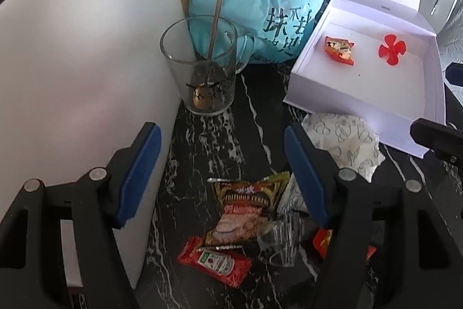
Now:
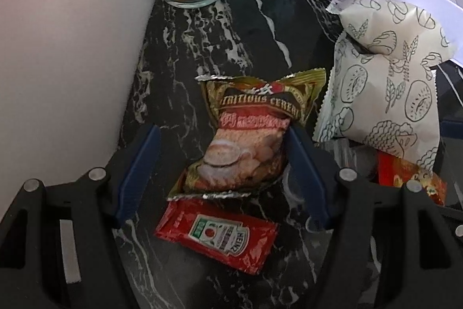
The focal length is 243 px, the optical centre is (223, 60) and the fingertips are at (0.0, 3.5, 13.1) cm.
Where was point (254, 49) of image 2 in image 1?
[247, 150]
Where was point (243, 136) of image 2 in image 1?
[237, 217]
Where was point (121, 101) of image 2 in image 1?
[157, 178]
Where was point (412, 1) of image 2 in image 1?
[367, 115]
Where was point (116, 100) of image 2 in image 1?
[155, 179]
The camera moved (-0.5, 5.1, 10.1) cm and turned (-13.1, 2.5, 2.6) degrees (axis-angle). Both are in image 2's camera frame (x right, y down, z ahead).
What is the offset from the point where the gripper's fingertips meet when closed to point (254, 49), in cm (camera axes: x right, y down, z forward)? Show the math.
Match in image 1: (247, 150)
Lens distortion: too large to triangulate
Estimated depth ≈ 19.5 cm
Right of the camera = (x - centre x) * depth / focal length = (254 - 223) * 19.5 / 243 = 2.5 cm
Down from the camera = (y - centre y) * depth / focal length = (49 - 60) * 19.5 / 243 = -0.9 cm
From the fingertips = (right, down, depth) - fingertips = (2.5, -0.9, 19.5) - (0.0, 3.5, 13.1) = (2.5, -4.4, 6.4) cm
If I closed now, would that point be between the fingertips? no
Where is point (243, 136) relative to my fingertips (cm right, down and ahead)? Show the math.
Match in image 1: (237, 217)
Lens distortion: too large to triangulate
Estimated depth ≈ 10.9 cm
Right of the camera ≈ 0.9 cm
Down from the camera ≈ 3.6 cm
From the fingertips = (right, down, depth) - fingertips = (0.9, 3.6, 10.9) - (0.0, 3.5, 13.1) = (0.9, 0.1, -2.2) cm
If I closed now, would that point be between the fingertips? yes
